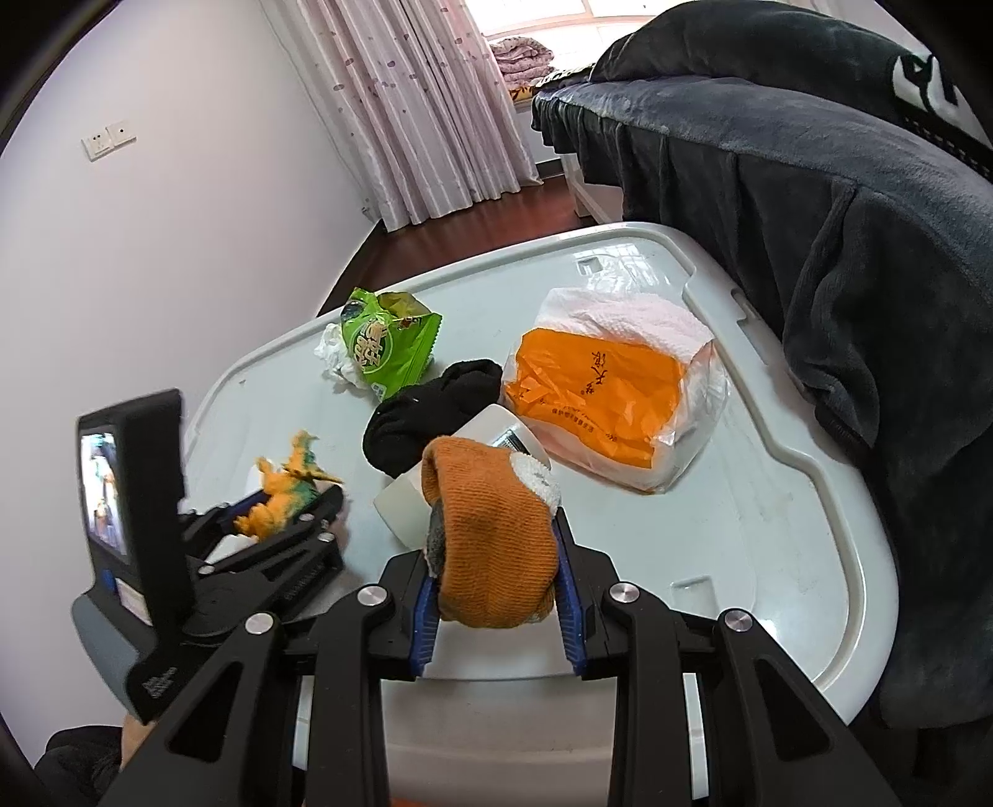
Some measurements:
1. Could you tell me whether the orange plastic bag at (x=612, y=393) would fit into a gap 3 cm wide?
no
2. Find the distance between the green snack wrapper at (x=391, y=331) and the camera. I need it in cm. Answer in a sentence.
The camera is 26.0 cm from the green snack wrapper at (x=391, y=331).
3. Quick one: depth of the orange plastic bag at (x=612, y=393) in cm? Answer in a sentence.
The orange plastic bag at (x=612, y=393) sits about 19.1 cm away.
